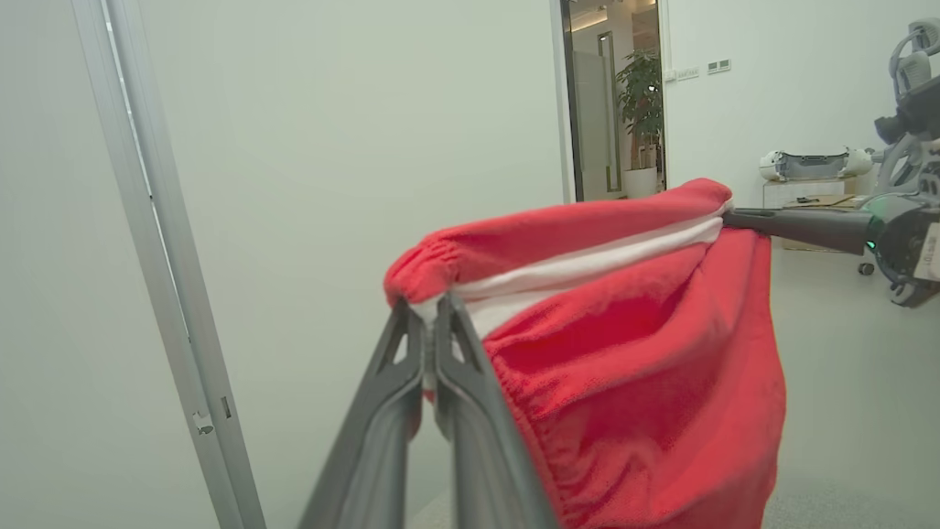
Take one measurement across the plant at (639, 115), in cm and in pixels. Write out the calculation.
True span ≈ 107.0 cm
Edge pixels: (636, 50), (642, 167)
Apparent span = √((642 - 636)² + (167 - 50)²) = 117 px
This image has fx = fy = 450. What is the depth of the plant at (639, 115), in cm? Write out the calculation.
Depth = focal length × true span / apparent span = 450 × 107.0 / 117 = 411.5 cm
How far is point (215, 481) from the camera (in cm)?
66.6
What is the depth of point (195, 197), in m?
0.63
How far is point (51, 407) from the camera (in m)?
0.53
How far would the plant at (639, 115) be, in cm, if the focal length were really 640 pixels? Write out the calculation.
Depth = focal length × true span / apparent span = 640 × 107.0 / 117 = 585.3 cm
